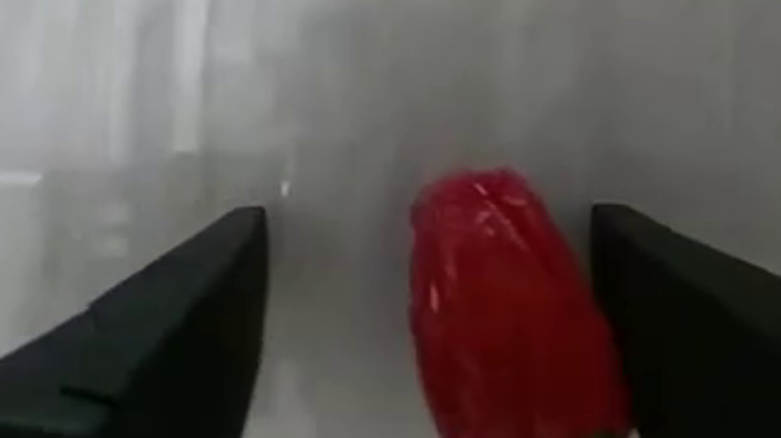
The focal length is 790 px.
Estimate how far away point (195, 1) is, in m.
0.10
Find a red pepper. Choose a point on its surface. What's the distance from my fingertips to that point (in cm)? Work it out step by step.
Where the fingertips would meet: at (430, 257), depth ≈ 11.0 cm
Red pepper: at (514, 344), depth ≈ 8.7 cm
Ahead = object depth - fingertip depth = 8.7 - 11.0 = -2.3 cm
Right of the fingertips ≈ 0.7 cm
Down from the fingertips ≈ 0.6 cm
Distance = sqrt(ahead^2 + right^2 + down^2) = sqrt((-2.3)^2 + 0.7^2 + 0.6^2) = 2.5 cm
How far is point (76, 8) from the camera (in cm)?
10.6
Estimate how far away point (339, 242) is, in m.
0.11
